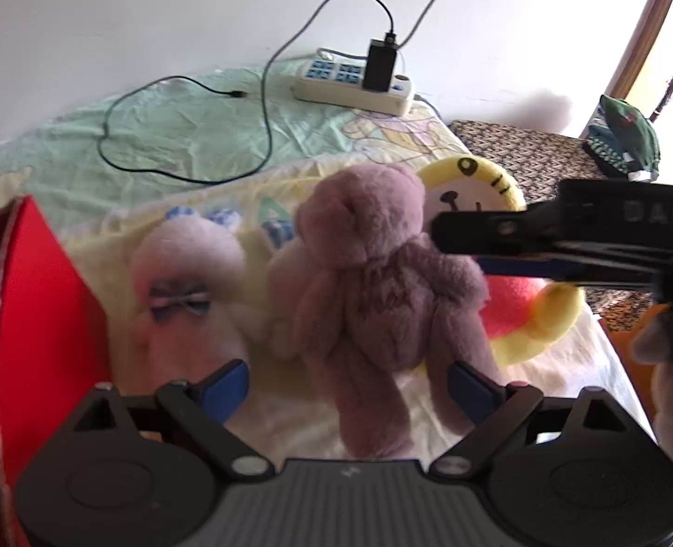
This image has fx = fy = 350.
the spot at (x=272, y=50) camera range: 49.8 centimetres
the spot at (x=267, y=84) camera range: 46.1 centimetres
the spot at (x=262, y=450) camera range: 19.3 centimetres
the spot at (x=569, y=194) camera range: 8.2 centimetres
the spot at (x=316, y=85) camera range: 42.1 centimetres
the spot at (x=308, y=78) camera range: 41.9 centimetres
